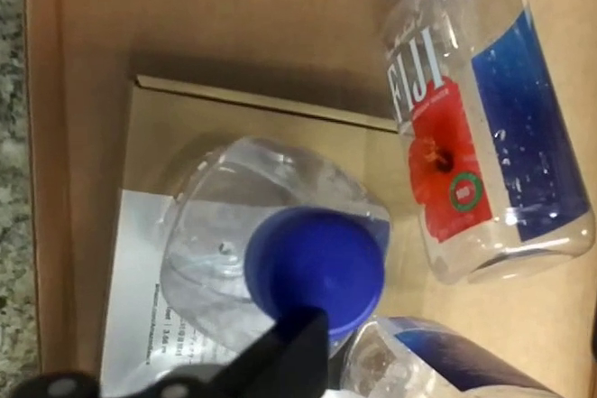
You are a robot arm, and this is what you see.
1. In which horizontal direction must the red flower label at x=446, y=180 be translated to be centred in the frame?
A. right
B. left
B.
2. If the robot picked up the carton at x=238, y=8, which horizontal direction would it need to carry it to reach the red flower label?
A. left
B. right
B.
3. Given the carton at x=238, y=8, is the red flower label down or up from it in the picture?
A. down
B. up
A.
